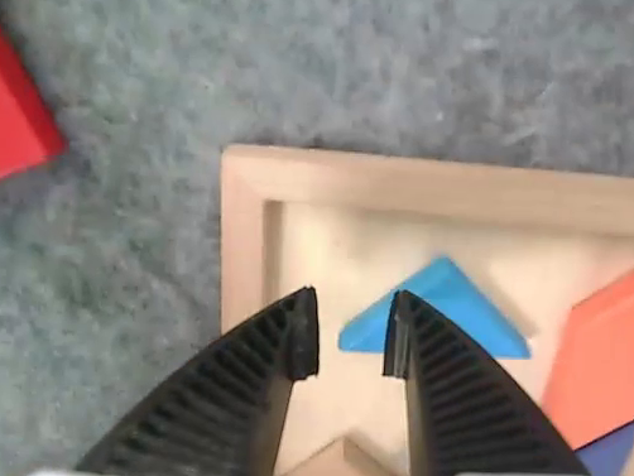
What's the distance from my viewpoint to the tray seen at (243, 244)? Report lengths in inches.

5.2

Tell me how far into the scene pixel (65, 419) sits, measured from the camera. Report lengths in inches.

6.7

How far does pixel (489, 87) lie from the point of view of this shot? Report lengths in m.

0.118

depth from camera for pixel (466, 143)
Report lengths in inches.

4.9

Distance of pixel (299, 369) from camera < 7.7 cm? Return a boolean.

false

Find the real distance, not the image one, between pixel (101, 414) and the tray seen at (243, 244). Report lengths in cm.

7.5

